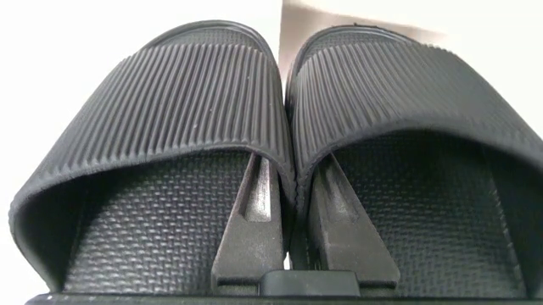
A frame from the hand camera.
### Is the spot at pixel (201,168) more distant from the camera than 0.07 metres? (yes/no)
Yes

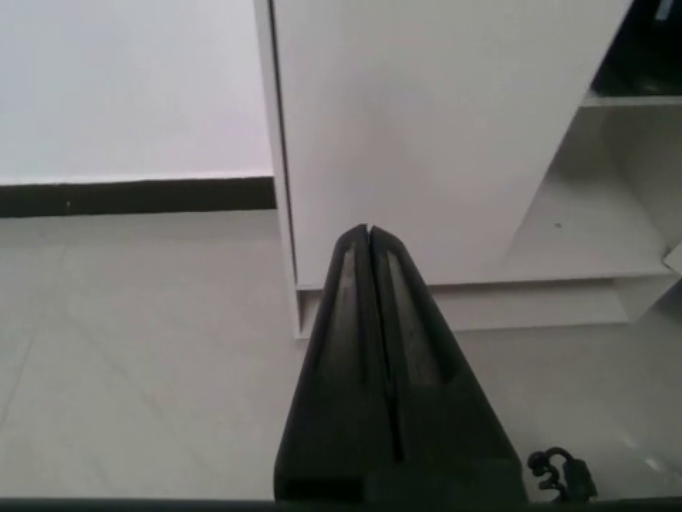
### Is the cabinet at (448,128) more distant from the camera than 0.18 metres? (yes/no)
Yes

